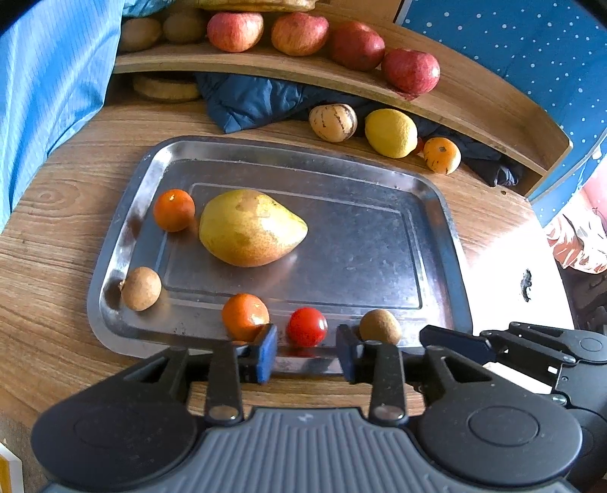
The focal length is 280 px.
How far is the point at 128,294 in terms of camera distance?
15.2 centimetres

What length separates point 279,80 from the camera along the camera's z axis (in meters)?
0.258

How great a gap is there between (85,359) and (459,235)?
0.354 meters

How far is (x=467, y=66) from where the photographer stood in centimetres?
28.1

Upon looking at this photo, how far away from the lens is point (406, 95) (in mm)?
272

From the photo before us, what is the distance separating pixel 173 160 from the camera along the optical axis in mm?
233

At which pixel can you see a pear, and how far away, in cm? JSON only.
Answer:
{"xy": [250, 227], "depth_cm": 16.2}

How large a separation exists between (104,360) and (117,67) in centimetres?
32.1

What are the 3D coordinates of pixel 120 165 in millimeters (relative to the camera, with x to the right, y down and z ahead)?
(-185, -96, 221)

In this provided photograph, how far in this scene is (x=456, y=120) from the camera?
27.7 centimetres

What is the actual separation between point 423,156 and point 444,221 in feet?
0.386

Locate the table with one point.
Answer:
(57,234)

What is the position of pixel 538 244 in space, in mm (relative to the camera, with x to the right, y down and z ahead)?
(340, -27, 306)

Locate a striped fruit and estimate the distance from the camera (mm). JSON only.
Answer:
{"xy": [333, 122], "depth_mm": 261}

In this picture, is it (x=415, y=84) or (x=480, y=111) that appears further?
(x=480, y=111)

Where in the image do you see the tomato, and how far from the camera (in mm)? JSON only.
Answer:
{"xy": [306, 326], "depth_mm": 168}

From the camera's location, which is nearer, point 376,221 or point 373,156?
point 376,221

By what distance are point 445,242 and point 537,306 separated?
0.162 m

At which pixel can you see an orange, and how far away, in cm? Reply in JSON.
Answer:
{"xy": [245, 317], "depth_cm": 15.8}

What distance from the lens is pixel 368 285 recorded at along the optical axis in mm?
214

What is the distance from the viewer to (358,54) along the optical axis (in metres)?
0.248

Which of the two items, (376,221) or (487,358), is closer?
(487,358)

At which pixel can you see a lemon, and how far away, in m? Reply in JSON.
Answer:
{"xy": [391, 132], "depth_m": 0.269}
